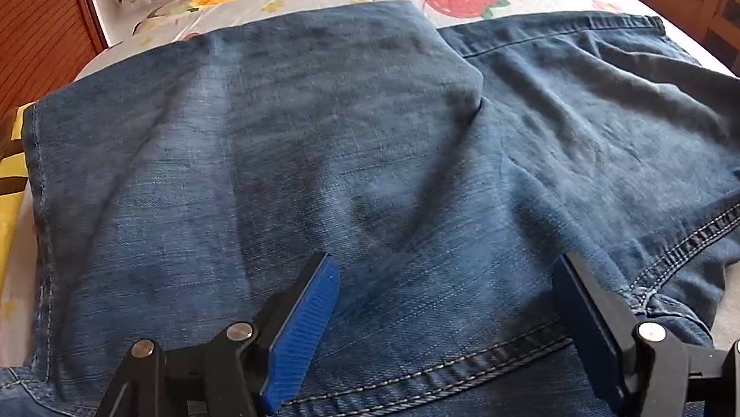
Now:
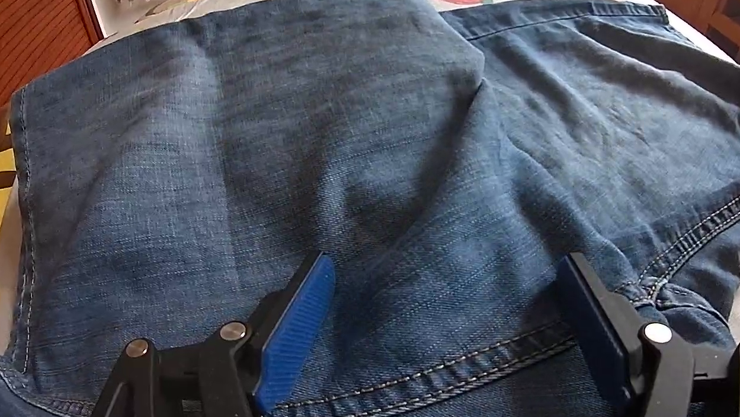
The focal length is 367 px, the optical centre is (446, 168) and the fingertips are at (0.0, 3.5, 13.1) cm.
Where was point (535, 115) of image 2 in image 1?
[531, 133]
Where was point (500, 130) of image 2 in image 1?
[501, 146]
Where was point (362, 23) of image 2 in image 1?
[366, 43]
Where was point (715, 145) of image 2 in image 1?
[706, 159]
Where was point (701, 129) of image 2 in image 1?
[693, 143]
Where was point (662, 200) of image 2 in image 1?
[651, 216]
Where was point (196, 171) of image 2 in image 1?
[206, 184]
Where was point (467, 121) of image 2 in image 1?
[472, 135]
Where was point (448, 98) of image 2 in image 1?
[448, 117]
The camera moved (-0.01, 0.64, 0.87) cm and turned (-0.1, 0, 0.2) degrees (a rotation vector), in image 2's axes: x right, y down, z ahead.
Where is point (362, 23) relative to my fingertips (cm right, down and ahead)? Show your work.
Match in image 1: (366, 43)
Lens distortion: too large to triangulate
Depth by eye ≈ 16.9 cm
Right of the camera ≈ -4.1 cm
Down from the camera ≈ -7.2 cm
From the fingertips = (right, down, depth) - fingertips = (-4.1, -7.2, 16.9) - (0.0, 3.5, 13.1) = (-4.1, -10.7, 3.8) cm
Between the fingers? no
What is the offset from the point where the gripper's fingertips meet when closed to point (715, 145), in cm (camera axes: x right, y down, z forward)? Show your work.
Match in image 1: (706, 159)
Lens distortion: too large to triangulate
Depth by eye ≈ 19.1 cm
Right of the camera ≈ 17.5 cm
Down from the camera ≈ -1.5 cm
From the fingertips = (right, down, depth) - fingertips = (17.5, -1.5, 19.1) - (0.0, 3.5, 13.1) = (17.5, -5.0, 6.0) cm
Between the fingers? no
